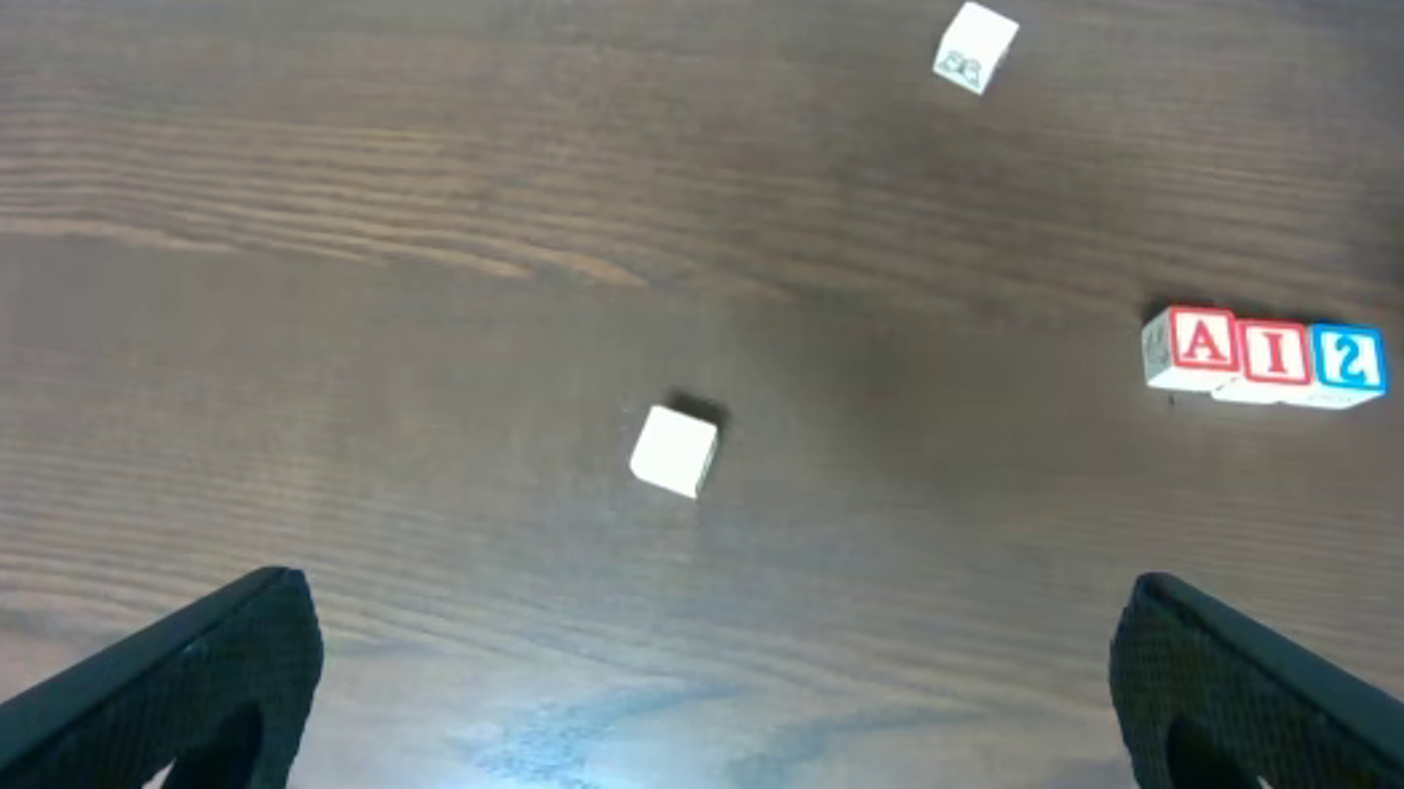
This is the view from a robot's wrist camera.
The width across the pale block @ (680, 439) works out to 3.4 centimetres.
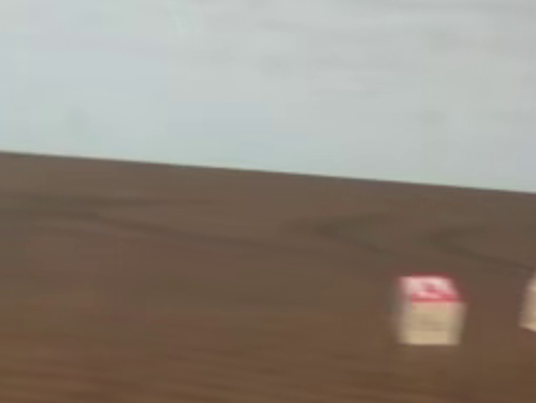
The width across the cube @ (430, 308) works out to 3.8 centimetres.
